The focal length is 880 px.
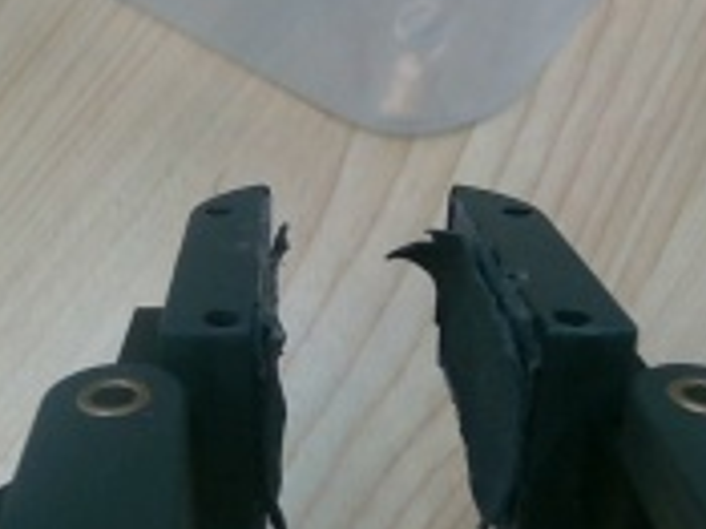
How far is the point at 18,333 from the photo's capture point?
18.0cm

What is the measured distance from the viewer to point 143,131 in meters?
0.20

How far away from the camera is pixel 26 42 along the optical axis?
0.21 m

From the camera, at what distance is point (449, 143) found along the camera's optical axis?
182mm

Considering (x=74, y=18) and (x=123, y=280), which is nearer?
(x=123, y=280)

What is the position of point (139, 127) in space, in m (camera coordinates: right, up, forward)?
(-0.049, 0.031, 0.196)

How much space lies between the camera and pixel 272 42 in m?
0.20

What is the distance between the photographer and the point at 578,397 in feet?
0.26

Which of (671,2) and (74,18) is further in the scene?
(74,18)

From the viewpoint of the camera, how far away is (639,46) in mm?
184

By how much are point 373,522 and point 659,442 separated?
0.296ft

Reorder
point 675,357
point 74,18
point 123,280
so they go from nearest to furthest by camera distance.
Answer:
point 675,357, point 123,280, point 74,18

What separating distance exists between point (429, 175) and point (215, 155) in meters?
0.05

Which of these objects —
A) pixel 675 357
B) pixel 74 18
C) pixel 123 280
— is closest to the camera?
pixel 675 357

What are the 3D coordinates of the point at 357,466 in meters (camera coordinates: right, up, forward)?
(0.000, -0.036, 0.158)

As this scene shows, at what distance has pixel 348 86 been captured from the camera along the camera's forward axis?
7.53 inches

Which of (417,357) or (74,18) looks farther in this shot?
(74,18)

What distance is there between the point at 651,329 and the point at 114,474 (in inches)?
4.68

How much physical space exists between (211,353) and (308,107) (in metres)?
0.12

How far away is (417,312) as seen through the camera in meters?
0.17

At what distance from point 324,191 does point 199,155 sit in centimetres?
3.0

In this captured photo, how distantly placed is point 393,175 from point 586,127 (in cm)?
4.0

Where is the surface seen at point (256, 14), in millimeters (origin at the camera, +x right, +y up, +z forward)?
(-23, 58, 204)
